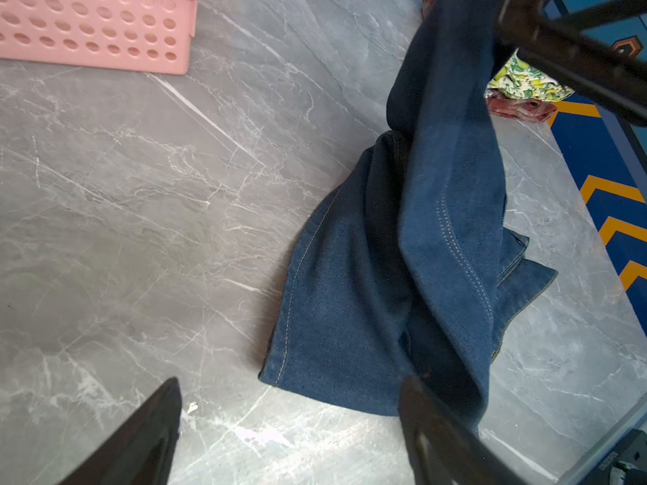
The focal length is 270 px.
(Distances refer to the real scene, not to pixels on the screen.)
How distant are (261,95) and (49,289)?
9.89 inches

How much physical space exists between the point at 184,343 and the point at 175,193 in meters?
0.12

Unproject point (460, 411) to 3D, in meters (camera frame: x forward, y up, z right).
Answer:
(0.242, -0.131, 0.112)

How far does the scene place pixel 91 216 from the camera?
0.19 m

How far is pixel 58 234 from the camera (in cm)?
17.7

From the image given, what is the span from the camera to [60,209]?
0.18m

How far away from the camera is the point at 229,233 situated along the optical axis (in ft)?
0.78

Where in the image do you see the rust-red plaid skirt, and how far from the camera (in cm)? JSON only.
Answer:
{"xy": [523, 109], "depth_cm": 51.4}

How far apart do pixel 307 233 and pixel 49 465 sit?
237mm

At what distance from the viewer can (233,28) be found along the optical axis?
0.974 ft

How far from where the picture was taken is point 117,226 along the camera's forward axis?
197 millimetres

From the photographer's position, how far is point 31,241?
16.9cm

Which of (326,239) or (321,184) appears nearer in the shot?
(326,239)

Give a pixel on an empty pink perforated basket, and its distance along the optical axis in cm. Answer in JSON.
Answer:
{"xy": [53, 37], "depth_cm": 18.4}

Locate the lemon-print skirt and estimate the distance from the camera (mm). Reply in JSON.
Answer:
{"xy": [519, 82], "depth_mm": 448}

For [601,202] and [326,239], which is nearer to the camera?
[326,239]

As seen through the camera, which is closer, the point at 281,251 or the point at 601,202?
the point at 281,251

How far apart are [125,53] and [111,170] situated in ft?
0.33

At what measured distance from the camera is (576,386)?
15.87 inches

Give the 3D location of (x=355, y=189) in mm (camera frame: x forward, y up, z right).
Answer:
(296, 53, 32)
